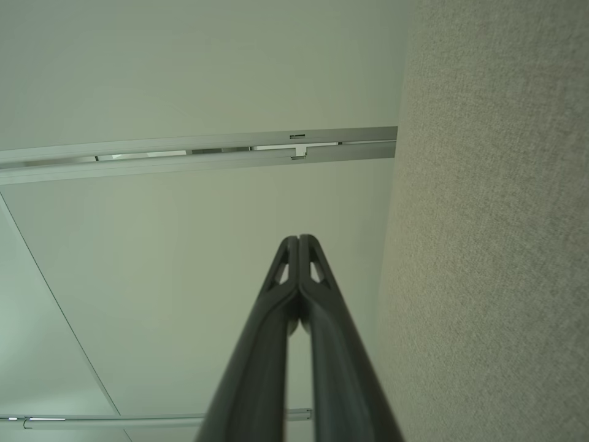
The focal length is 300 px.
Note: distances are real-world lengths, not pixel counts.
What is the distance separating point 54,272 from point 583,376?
0.95m

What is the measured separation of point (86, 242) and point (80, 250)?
0.03m

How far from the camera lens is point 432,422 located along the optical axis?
0.26 metres

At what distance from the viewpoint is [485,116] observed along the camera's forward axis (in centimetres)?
18.4

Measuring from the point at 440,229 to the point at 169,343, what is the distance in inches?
33.95

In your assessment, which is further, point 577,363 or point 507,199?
point 507,199

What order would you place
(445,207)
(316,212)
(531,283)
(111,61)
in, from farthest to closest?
(316,212) → (111,61) → (445,207) → (531,283)

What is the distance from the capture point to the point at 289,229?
73.5cm

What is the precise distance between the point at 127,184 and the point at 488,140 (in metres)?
0.68

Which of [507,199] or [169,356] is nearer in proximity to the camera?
[507,199]

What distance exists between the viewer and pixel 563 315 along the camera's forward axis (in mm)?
139

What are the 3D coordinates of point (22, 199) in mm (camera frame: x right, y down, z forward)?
(-610, -47, 651)

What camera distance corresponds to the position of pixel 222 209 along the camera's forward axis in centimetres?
70.1

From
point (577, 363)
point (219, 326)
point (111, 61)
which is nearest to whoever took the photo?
point (577, 363)

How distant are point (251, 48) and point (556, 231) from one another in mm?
579

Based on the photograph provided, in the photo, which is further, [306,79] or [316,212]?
[316,212]

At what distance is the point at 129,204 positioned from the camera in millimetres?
677

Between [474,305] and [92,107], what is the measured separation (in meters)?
0.71

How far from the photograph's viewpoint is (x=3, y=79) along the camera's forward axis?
1.787 feet

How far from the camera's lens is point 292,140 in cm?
64.9

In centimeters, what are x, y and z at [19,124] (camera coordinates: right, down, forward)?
(-56.0, -19.7, 58.8)

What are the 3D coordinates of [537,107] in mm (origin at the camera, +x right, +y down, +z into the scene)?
(120, -56, 147)

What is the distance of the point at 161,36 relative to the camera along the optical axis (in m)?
0.54
